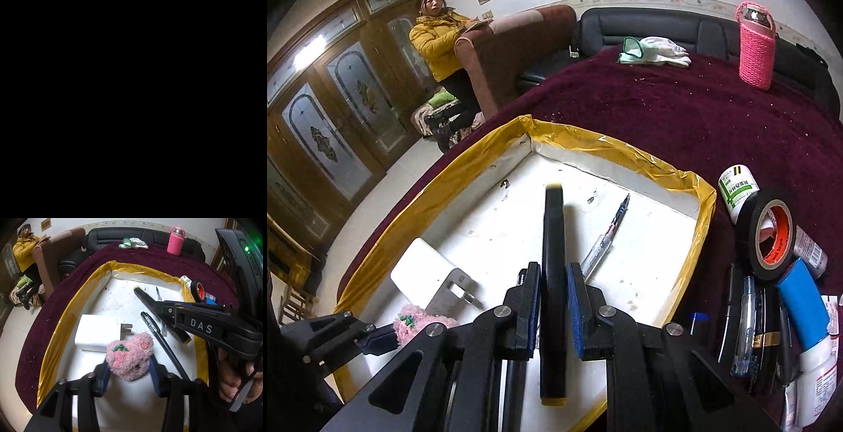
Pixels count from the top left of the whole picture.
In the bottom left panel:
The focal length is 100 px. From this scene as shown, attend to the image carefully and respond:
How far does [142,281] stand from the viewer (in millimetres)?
222

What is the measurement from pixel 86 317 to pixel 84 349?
0.141ft

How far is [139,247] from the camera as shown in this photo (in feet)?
1.369

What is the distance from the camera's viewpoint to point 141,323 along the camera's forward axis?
165 millimetres

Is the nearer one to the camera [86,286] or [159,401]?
[159,401]

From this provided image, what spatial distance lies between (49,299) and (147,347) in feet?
0.794

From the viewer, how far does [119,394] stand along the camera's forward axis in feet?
0.351

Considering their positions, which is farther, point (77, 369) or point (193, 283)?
point (193, 283)

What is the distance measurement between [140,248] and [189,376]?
588 millimetres

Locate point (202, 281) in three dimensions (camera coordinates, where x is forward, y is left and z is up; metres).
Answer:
(0.300, -0.293, 0.196)

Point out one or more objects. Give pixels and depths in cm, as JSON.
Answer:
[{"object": "white charger", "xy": [97, 333], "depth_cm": 11.7}, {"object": "white foam tray", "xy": [49, 350], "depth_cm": 8.1}, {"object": "black pen", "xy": [158, 336], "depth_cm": 14.9}, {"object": "pink plush toy", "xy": [130, 358], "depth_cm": 10.0}]

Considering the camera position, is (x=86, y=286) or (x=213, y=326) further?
(x=86, y=286)

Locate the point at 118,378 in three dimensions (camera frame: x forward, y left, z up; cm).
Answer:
(11.8, 1.5, -6.2)

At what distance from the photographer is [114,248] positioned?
1.251ft

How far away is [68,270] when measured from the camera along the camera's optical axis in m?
0.909

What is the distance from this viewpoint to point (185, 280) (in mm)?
220

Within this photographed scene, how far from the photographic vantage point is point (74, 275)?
23.0cm

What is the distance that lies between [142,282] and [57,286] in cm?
23.0
